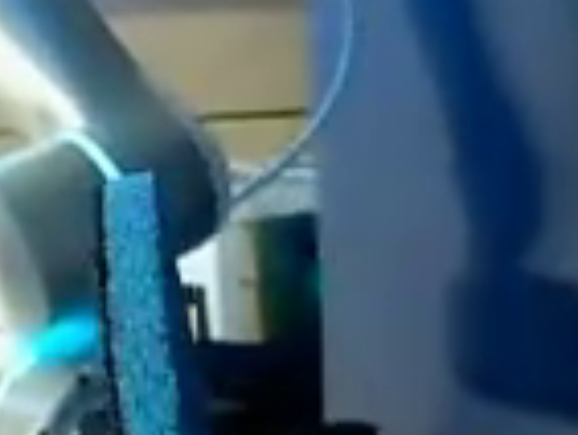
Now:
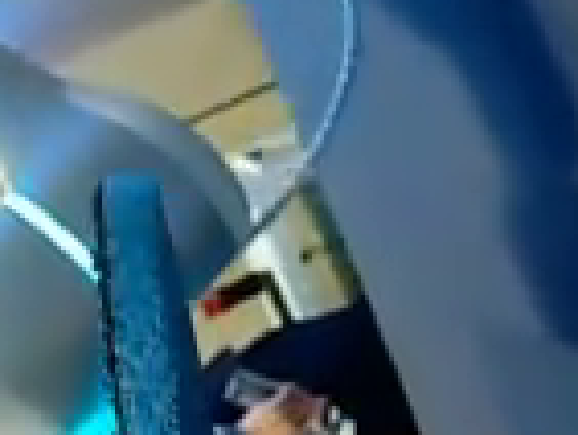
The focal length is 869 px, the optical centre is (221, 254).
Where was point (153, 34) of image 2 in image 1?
[167, 29]
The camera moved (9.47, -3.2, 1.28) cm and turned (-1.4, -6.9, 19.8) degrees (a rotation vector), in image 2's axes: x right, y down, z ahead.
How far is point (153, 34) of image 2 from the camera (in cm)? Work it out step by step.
Match in image 1: (167, 29)
Lens distortion: small
Corrected for the turn = (167, 29) rotated by (1.4, 6.9, -19.8) degrees = (193, 22)
Shift in x = 193 - 153 = 40 px
Pixels from centre = 193 - 221 = -28 px
Depth = (focal length * move right - pixels from centre * move ahead) / shift = (869 * 9.47 - (-28) * 1.28) / 40 = (8229.43 - (-35.84)) / 40 = 8265.27 / 40 = 206.6 cm
